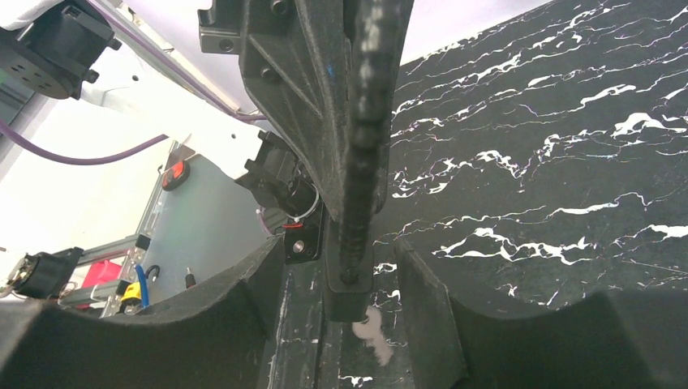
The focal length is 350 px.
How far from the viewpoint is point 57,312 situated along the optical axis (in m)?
0.034

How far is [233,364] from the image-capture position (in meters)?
0.077

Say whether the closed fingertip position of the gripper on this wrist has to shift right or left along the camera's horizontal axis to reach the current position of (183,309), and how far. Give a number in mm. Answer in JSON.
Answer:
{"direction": "left", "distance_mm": 31}

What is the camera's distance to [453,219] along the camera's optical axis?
1.414 ft

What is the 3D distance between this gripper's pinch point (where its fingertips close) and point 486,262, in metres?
0.288

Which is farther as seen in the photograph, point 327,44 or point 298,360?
point 298,360

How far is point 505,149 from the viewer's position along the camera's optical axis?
0.439 meters

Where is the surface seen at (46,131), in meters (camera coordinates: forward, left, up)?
(1.869, 1.602, 0.357)

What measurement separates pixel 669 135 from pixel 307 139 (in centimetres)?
40.2

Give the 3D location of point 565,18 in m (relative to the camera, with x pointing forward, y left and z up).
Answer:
(0.489, -0.310, 0.253)

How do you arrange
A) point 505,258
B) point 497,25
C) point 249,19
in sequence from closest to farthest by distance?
point 249,19 → point 505,258 → point 497,25

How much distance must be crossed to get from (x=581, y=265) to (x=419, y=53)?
0.447 metres

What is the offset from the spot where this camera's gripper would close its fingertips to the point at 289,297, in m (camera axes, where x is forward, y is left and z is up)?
(0.360, 0.078, -0.126)

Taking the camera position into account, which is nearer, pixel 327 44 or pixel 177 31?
pixel 327 44

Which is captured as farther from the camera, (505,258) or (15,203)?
(15,203)

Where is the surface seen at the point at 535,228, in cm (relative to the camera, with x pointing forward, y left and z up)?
(37.5, -20.4, -3.2)

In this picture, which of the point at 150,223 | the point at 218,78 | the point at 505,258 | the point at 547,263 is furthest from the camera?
the point at 150,223

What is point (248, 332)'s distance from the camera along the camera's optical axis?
0.089m

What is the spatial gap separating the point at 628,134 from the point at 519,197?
12.6cm

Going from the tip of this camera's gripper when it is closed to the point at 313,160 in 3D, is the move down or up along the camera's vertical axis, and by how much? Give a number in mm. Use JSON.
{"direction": "up", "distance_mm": 33}

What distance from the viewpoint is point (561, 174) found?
38.7 cm

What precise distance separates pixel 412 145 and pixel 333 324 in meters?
0.278

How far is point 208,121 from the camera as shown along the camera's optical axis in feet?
1.407

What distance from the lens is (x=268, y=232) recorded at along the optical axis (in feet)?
1.992

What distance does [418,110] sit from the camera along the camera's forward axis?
554 millimetres

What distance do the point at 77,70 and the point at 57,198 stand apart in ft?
4.681

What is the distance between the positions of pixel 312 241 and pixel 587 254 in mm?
343
